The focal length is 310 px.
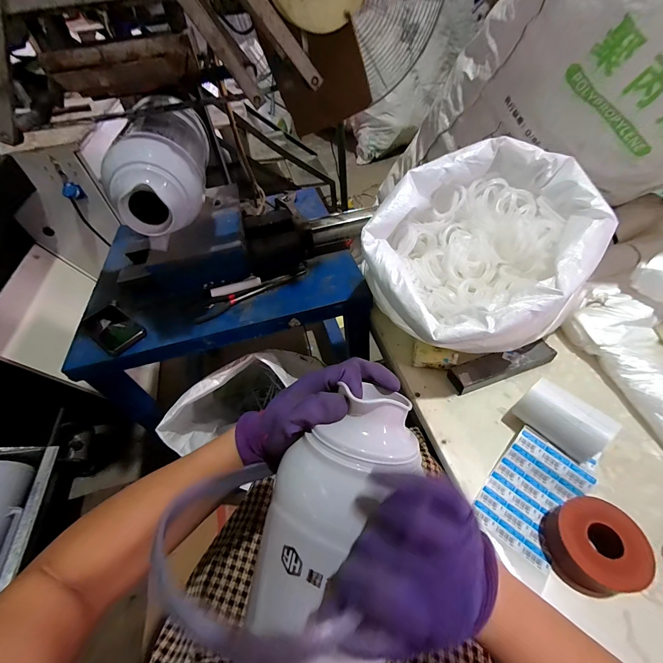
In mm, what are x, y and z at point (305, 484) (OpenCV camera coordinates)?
(-23, 136, 274)

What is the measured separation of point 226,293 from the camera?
0.71 meters

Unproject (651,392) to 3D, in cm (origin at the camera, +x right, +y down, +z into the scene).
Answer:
(51.6, 9.9, 49.9)

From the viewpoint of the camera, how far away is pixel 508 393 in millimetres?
563

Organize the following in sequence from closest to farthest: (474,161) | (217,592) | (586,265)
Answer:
(217,592)
(586,265)
(474,161)

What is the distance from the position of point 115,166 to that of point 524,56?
29.87 inches

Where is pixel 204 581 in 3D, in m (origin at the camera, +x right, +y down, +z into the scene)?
(-0.178, 0.352, 0.433)

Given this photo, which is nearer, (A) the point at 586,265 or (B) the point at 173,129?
(A) the point at 586,265

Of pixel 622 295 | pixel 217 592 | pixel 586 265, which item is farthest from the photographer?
pixel 622 295

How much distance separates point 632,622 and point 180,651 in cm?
55.0

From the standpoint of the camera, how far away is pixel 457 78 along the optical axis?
2.526 ft

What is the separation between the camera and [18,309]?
3.346ft

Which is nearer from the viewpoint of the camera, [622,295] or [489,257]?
[489,257]

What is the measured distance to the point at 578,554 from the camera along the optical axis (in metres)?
0.37

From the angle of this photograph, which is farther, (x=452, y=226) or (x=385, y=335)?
(x=385, y=335)

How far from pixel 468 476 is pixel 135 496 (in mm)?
444

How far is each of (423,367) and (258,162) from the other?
1.85 m

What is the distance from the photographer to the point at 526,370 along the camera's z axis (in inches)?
23.01

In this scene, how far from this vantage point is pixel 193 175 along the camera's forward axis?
1.710 ft

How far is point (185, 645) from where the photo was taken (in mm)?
393

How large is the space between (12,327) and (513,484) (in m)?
1.41

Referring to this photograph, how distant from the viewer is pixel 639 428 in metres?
0.50

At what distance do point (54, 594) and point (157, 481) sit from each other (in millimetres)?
104
